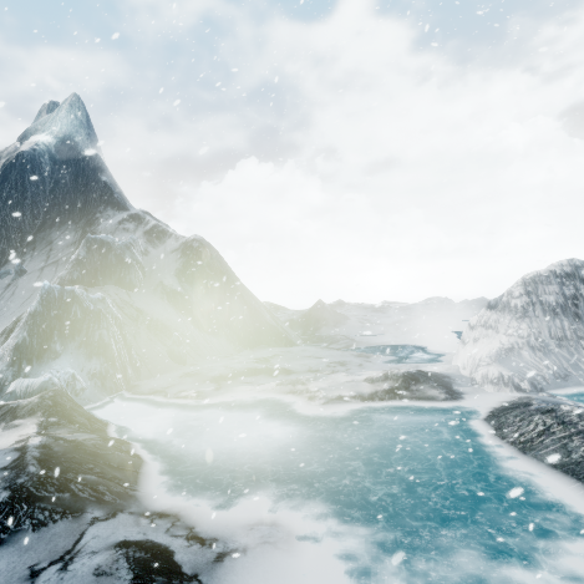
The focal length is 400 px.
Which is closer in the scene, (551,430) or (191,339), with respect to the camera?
(551,430)

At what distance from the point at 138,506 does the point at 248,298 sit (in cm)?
2888

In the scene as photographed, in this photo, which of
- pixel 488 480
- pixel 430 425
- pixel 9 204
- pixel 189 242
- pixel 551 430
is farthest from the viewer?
pixel 9 204

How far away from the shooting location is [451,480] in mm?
9289

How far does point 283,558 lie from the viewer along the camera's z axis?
630 centimetres

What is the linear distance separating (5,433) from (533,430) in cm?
1477

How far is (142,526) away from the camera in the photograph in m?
6.96

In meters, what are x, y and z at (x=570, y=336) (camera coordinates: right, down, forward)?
(12.04, 1.99, 18.39)

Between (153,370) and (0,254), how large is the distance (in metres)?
24.3

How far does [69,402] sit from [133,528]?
30.7ft

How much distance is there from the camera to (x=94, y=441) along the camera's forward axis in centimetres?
1055

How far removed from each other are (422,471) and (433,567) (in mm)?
3550

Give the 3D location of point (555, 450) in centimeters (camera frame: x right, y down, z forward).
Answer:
(594, 361, 952)

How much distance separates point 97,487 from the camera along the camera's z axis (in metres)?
8.03

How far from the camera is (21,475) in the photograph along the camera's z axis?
25.3ft

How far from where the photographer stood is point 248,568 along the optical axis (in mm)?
6001

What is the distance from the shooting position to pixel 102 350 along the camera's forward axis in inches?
818

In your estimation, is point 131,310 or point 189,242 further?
point 189,242

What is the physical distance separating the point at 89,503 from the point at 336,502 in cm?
499

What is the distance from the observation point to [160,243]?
125ft

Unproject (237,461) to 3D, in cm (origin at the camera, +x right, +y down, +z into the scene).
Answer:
(-156, 471, 1089)

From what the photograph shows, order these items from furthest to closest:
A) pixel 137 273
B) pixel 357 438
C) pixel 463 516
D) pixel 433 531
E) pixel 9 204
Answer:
1. pixel 9 204
2. pixel 137 273
3. pixel 357 438
4. pixel 463 516
5. pixel 433 531
